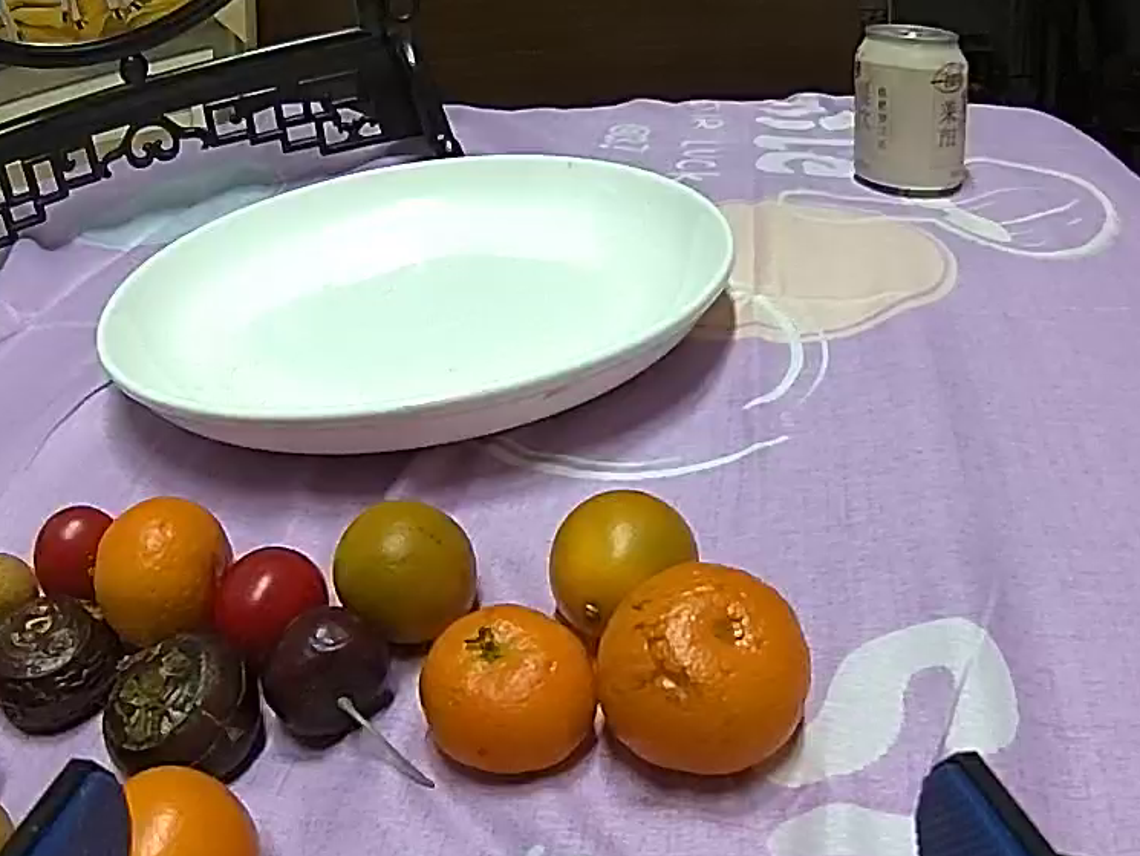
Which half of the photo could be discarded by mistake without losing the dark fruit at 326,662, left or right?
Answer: right
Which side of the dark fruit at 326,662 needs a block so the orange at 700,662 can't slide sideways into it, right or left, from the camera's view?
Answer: right
